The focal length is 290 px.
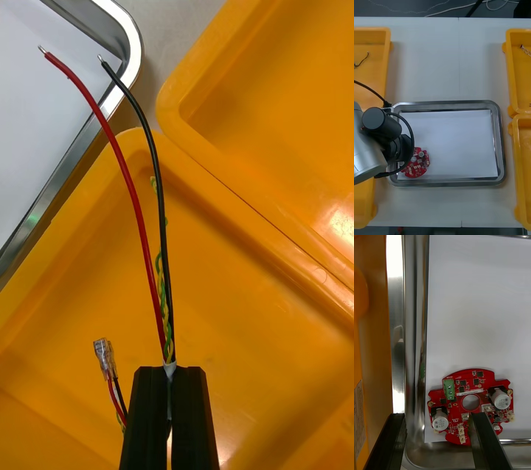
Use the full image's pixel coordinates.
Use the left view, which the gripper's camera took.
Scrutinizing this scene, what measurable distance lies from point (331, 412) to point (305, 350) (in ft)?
0.255

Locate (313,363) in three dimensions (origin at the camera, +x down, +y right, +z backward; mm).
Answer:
(129, 142, -287)

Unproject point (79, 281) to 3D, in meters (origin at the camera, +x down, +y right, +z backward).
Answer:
(0.044, -0.086, -0.272)

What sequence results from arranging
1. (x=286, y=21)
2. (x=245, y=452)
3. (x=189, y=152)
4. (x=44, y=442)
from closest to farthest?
1. (x=189, y=152)
2. (x=286, y=21)
3. (x=44, y=442)
4. (x=245, y=452)

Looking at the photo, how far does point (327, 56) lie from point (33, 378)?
40.3 cm

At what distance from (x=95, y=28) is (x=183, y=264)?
0.215 metres

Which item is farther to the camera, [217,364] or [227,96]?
[217,364]

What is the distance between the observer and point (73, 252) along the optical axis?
0.268 metres

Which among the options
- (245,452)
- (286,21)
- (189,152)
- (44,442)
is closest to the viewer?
(189,152)

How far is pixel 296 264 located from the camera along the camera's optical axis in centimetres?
20.5

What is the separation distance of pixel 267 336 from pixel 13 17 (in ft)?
1.190

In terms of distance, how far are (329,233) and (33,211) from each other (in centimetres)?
26.5

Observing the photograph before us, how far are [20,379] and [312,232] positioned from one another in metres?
0.303

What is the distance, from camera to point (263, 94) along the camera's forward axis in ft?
0.817

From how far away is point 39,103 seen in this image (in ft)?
0.821

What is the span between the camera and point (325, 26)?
9.49 inches

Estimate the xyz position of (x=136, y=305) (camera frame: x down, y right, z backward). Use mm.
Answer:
(68, -32, -276)

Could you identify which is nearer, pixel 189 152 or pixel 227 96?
pixel 189 152

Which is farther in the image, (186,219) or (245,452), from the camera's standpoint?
(245,452)

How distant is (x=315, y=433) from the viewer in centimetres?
29.6

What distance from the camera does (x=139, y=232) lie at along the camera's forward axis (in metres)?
0.266

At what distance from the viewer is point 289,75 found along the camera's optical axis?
9.71 inches

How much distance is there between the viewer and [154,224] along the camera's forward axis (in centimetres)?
26.5
